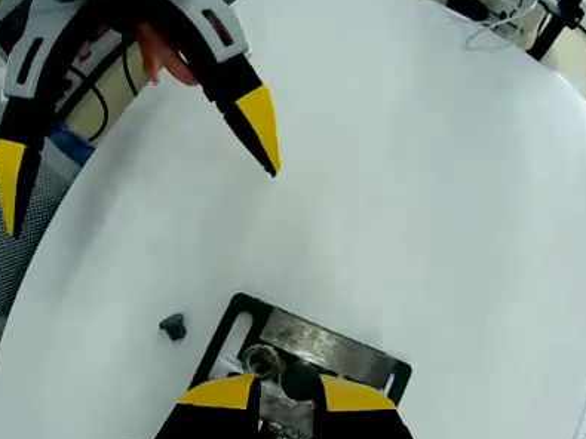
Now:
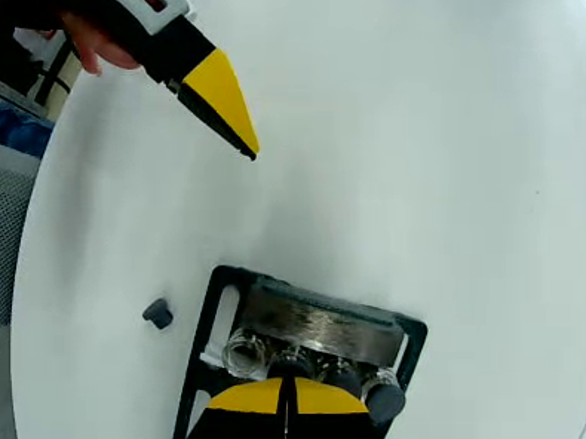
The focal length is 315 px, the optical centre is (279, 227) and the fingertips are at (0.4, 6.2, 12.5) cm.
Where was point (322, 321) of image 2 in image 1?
[330, 342]
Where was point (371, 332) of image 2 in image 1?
[370, 357]
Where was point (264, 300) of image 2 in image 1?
[282, 318]
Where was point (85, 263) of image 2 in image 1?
[107, 265]
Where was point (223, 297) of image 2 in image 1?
[237, 321]
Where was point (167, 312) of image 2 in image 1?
[182, 326]
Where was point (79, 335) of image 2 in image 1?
[86, 335]
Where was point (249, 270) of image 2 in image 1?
[265, 302]
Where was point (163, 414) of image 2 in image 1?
[157, 424]
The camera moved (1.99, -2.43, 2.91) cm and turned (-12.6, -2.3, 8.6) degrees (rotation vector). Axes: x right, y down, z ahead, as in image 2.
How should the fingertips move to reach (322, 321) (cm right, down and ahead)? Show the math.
In image 1: (330, 342)
Lens distortion: small
Without the rotation = (330, 342) rotated by (12.6, 2.3, -8.6) degrees = (351, 260)
Shift in y = 260 − 321 = -61 px
Pixels from centre = 260 − 227 = 33 px
Depth = (focal length × move down − pixels from centre × move ahead) / shift = (315 × (-2.43) − 33 × 2.91) / (-61) = (-765.45 − 96.03) / (-61) = -861.48 / (-61) = 14.1 cm
Right of the camera = (x − centre x) × depth / focal length = (322 − 279) × 14.1 / 315 = 1.9 cm
Down from the camera = (y − centre y) × depth / focal length = (321 − 227) × 14.1 / 315 = 4.2 cm
From the fingertips = (right, down, depth) − fingertips = (1.9, 4.2, 14.1) − (0.4, 6.2, 12.5) = (1.5, -2.0, 1.6) cm
Between the fingers? no
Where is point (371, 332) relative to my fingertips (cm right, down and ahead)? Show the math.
In image 1: (370, 357)
Lens distortion: significant, but it mostly cancels in the depth
Without the rotation = (370, 357) rotated by (12.6, 2.3, -8.6) degrees = (391, 268)
Shift in y = 268 − 332 = -64 px
Pixels from centre = 268 − 227 = 41 px
Depth = (focal length × move down − pixels from centre × move ahead) / shift = (315 × (-2.43) − 41 × 2.91) / (-64) = (-765.45 − 119.31) / (-64) = -884.76 / (-64) = 13.8 cm
Right of the camera ≈ 4.3 cm
Down from the camera ≈ 4.9 cm
From the fingertips = (right, down, depth) − fingertips = (4.3, 4.9, 13.8) − (0.4, 6.2, 12.5) = (3.9, -1.3, 1.3) cm
Between the fingers? maybe
